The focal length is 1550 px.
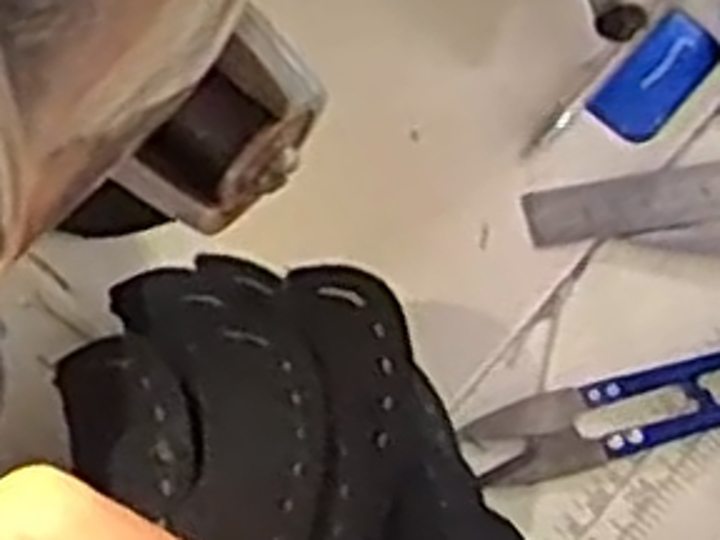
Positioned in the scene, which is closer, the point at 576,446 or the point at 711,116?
the point at 576,446

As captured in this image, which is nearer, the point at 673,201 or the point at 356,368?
the point at 356,368

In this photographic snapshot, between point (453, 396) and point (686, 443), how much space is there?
72 mm

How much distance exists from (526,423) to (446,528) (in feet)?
0.226

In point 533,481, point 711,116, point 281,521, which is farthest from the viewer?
point 711,116

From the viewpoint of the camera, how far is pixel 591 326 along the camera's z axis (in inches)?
19.94

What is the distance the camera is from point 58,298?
467 mm

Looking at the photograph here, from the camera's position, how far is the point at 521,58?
0.531 m

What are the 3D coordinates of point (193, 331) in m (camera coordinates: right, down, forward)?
(-0.042, 0.016, 0.393)

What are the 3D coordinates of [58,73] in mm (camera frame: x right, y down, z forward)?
(-21, -14, 107)

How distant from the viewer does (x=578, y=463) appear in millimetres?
479

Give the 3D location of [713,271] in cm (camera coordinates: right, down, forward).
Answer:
(11.5, 0.1, 51.9)

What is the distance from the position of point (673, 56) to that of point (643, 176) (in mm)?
62

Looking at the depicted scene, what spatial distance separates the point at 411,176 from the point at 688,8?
0.131 metres

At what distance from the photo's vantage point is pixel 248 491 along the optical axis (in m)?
0.360

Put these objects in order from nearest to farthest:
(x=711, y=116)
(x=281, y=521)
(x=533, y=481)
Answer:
(x=281, y=521), (x=533, y=481), (x=711, y=116)

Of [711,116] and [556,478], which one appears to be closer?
[556,478]

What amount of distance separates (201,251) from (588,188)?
0.471 ft

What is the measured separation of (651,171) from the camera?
0.522m

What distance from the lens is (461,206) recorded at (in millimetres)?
511

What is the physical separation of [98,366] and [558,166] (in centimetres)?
20.1

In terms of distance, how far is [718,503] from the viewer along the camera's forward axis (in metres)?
0.480

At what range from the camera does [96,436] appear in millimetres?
371
